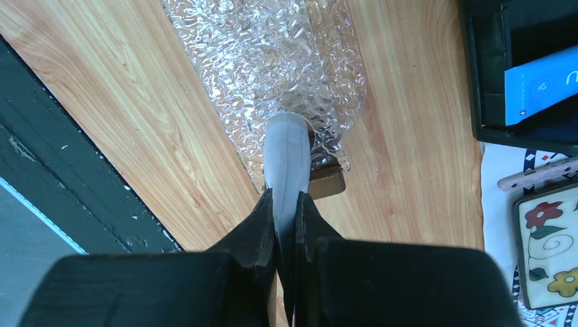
**So how far away from us is the spot at x=292, y=95 in this picture?**
About 7.4 in from the camera.

**Report the depth value at the spot at x=113, y=17.**
Estimated at 9.1 in.

**Find the real distance, not the image one, between the spot at x=439, y=49 and the spot at x=204, y=18.**
About 7.4 in.

**Camera distance of the spot at x=223, y=185?**
Somewhere near 12.6 in.

**What's the distance from my viewpoint to the spot at x=204, y=18?**
Roughly 6.4 in from the viewpoint.

**Report the point-to-point distance between the spot at x=390, y=107 and the spot at x=292, y=95.**
It's about 4.7 in.

**I need to know if the spot at x=390, y=107 is closer than 5.5 in to the camera. Write 1 for yes and 0 for no.**
0

**I'd like the distance from the camera to the spot at x=103, y=80.**
Somewhere near 10.2 in.

